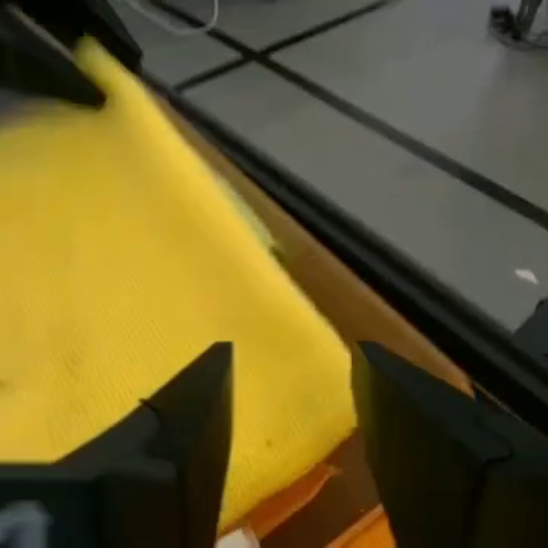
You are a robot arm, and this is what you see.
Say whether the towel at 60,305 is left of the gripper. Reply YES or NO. YES
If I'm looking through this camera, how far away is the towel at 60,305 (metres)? 0.197m
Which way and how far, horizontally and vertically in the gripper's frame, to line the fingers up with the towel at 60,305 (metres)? left by 0.085m and down by 0.024m
